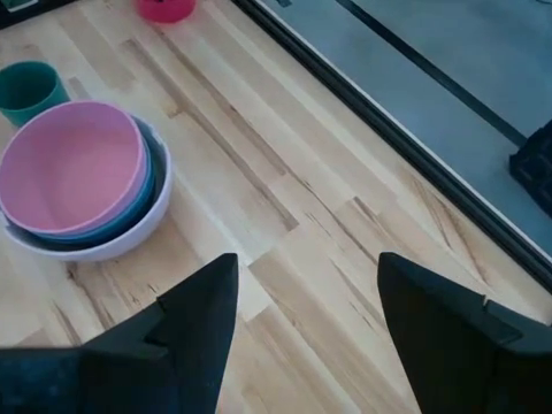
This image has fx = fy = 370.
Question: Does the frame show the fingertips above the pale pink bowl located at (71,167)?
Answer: No.

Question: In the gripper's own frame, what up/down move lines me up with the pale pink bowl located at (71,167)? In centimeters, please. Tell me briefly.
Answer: Move 5.3 centimeters down.

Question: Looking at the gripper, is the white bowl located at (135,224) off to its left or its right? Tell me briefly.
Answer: left

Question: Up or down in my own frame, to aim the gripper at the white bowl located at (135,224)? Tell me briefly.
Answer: It's down in the gripper's frame.

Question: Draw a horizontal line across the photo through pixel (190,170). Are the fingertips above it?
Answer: No.

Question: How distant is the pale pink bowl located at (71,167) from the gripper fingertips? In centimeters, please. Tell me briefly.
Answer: Distance is 41.1 centimeters.

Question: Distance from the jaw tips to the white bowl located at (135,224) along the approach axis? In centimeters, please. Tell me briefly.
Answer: 26.1 centimeters ahead.

